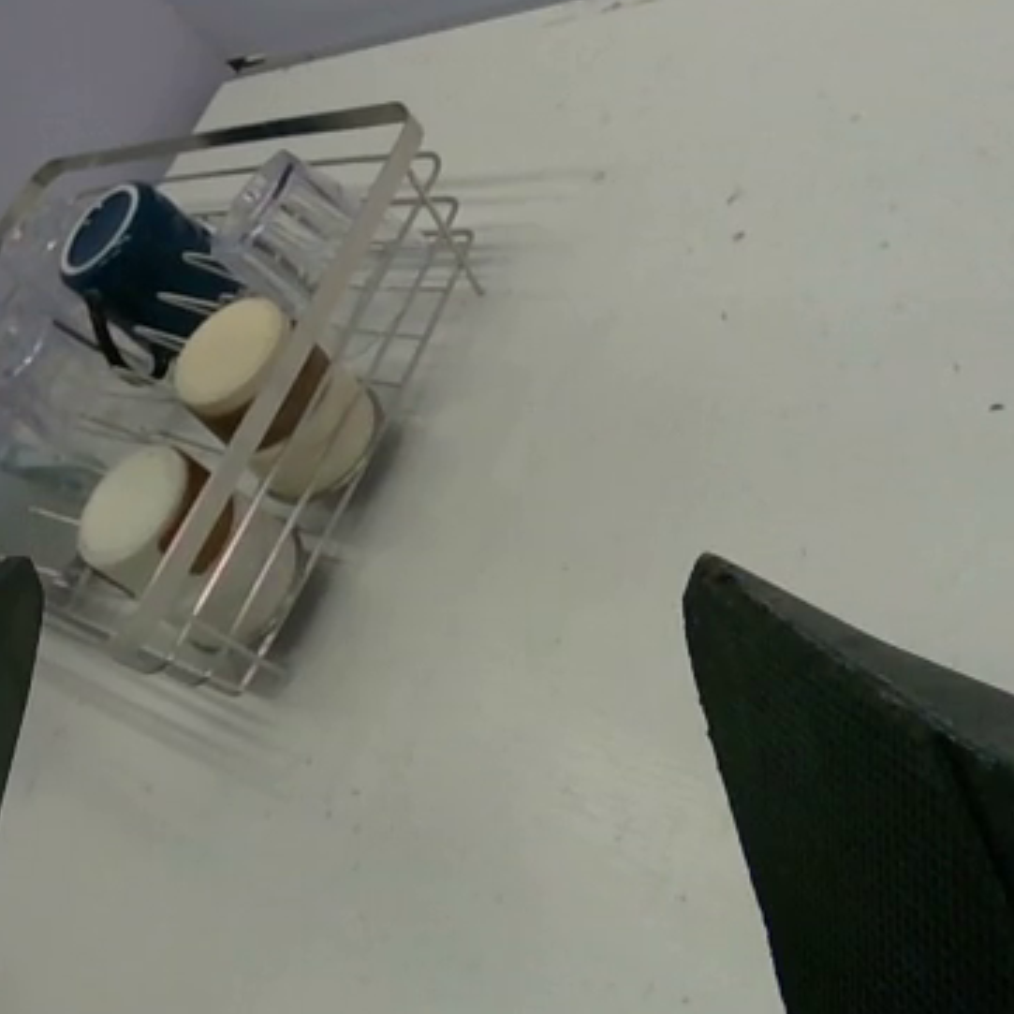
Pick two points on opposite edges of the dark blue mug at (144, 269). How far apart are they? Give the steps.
Physical size ≈ 8.8 cm
Edge pixels: (92, 325), (190, 220)
Size in pixels = sqrt((190 - 92)^2 + (325 - 220)^2) = 144 px
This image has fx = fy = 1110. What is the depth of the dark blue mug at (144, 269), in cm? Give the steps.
Depth = focal length * physical size / size in pixels = 1110 * 8.8 / 144 = 67.8 cm
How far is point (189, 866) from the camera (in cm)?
51.0
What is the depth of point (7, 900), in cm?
57.5
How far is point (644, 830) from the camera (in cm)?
39.0
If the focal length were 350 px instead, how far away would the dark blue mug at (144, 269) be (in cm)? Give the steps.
Depth = focal length * physical size / size in pixels = 350 * 8.8 / 144 = 21.4 cm
